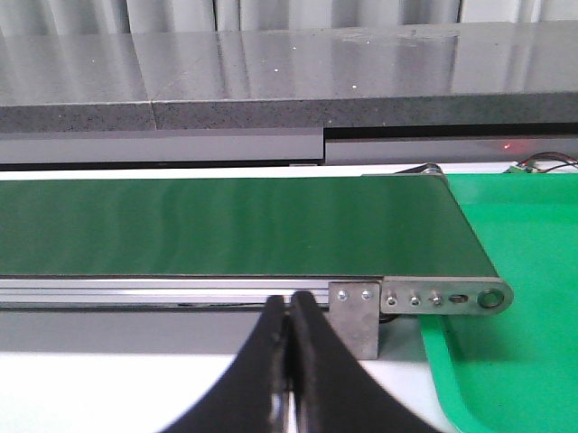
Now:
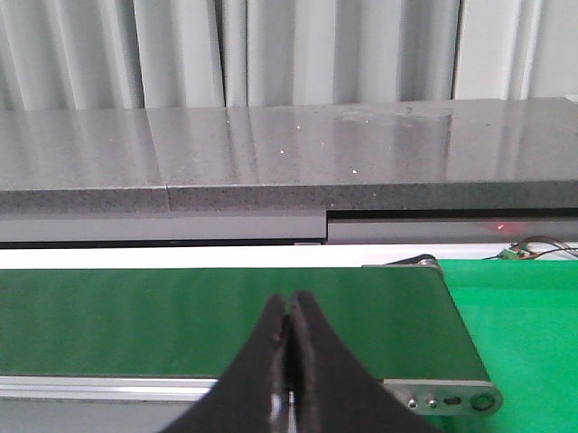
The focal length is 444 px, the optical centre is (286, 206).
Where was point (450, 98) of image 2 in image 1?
[456, 22]
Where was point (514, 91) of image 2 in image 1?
[524, 15]
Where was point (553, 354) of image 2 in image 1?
[561, 263]
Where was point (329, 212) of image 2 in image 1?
[326, 130]
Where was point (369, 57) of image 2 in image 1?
out of view
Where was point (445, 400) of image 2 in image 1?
[450, 298]
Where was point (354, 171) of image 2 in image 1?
[354, 86]
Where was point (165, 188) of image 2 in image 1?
[150, 103]
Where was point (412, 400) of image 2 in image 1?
[414, 298]
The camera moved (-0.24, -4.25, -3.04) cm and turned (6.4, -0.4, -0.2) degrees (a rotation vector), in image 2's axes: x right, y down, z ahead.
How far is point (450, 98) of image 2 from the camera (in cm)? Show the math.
Match in image 1: (456, 22)
Lens distortion: small
Corrected for the turn = (456, 22) rotated by (-6.4, 0.4, 0.2) degrees = (453, 78)
Shift in y = 78 − 98 = -20 px
Pixels from centre = 78 − 206 = -128 px
Depth = (focal length × move down − pixels from centre × move ahead) / shift = (444 × (-4.25) − (-128) × (-3.04)) / (-20) = (-1887 − 389.12) / (-20) = -2276.12 / (-20) = 113.8 cm
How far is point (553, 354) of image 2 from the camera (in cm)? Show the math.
Match in image 1: (561, 263)
Lens distortion: small
Corrected for the turn = (561, 263) rotated by (-6.4, 0.4, 0.2) degrees = (571, 316)
Shift in y = 316 − 354 = -38 px
Pixels from centre = 316 − 206 = 110 px
Depth = (focal length × move down − pixels from centre × move ahead) / shift = (444 × (-4.25) − 110 × (-3.04)) / (-38) = (-1887 − (-334.4)) / (-38) = -1552.6 / (-38) = 40.9 cm
